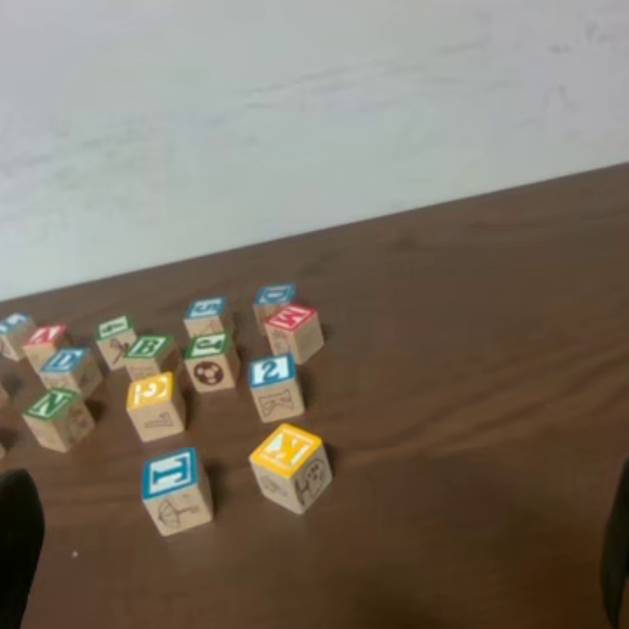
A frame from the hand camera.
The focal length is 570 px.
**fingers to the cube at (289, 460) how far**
204 millimetres

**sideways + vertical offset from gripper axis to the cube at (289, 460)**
left 15 millimetres; down 121 millimetres

